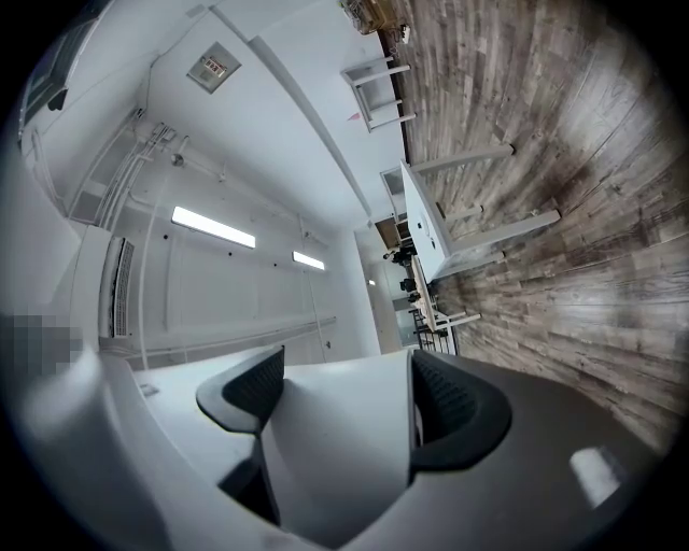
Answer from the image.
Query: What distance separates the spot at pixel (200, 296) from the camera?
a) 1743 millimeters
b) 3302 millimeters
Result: a)
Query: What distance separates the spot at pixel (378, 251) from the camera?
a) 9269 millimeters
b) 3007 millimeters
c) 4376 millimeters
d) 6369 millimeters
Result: d)
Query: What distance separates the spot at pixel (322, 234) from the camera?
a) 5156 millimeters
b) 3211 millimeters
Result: a)
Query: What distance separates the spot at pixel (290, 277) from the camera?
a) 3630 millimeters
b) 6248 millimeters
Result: a)
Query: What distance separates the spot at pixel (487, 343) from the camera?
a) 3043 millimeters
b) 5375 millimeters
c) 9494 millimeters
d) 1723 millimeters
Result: d)
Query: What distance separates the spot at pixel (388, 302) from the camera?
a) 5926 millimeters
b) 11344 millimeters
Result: a)
